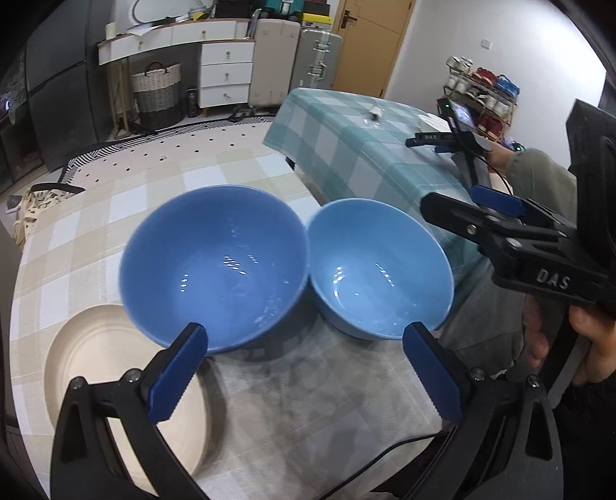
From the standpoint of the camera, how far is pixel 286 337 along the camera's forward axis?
24.3 cm

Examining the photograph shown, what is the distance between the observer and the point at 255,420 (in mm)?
183

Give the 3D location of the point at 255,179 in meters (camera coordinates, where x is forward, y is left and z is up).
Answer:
(0.397, 0.089, 0.133)

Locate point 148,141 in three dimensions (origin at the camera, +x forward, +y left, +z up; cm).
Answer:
(107.7, 95.6, 68.9)

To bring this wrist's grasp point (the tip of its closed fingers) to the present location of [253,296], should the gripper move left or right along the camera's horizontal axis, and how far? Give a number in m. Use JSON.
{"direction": "left", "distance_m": 0.057}

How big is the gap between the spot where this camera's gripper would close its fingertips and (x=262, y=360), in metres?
0.13

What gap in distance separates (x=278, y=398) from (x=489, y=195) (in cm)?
28.1

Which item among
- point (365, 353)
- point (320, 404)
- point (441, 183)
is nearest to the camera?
point (320, 404)

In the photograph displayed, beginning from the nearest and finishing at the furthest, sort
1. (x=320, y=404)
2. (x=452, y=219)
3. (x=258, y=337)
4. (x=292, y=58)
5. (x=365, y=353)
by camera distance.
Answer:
(x=452, y=219), (x=258, y=337), (x=320, y=404), (x=365, y=353), (x=292, y=58)

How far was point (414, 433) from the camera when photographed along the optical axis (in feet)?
0.62

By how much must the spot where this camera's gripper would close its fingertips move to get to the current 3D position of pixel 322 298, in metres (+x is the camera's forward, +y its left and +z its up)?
(0.051, -0.013, 0.001)

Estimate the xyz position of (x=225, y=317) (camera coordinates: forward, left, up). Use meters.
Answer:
(0.229, 0.083, -0.064)

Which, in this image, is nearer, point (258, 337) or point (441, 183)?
point (258, 337)

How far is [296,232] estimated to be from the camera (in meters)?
0.21

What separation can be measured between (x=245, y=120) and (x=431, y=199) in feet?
5.29

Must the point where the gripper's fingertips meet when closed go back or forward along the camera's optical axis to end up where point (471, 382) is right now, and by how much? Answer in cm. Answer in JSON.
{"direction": "back", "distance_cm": 7.2}

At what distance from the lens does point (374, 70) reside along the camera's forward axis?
1966mm

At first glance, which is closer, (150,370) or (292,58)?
(150,370)

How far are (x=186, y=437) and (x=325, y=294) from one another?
0.695ft

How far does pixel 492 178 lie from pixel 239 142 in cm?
120.2

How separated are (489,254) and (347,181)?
1.376ft

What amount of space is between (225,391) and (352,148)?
44.7cm

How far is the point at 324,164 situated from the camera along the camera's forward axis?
0.53 m

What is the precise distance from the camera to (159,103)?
3.451 ft

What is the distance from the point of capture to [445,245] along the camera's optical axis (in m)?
0.30

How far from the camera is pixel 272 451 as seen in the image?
0.17 meters

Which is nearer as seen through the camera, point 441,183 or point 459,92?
point 441,183
